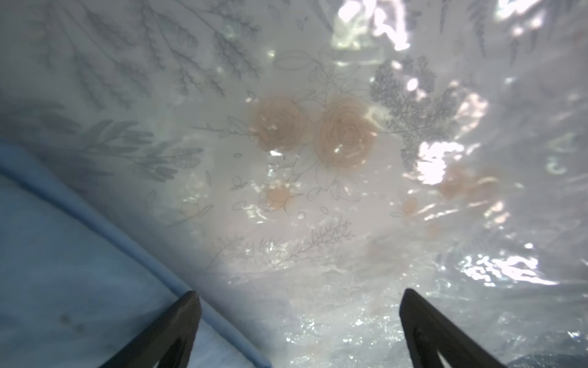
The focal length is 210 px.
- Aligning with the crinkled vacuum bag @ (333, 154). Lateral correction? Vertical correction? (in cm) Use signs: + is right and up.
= [2.4, 4.5]
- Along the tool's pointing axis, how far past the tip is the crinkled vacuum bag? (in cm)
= 6.0
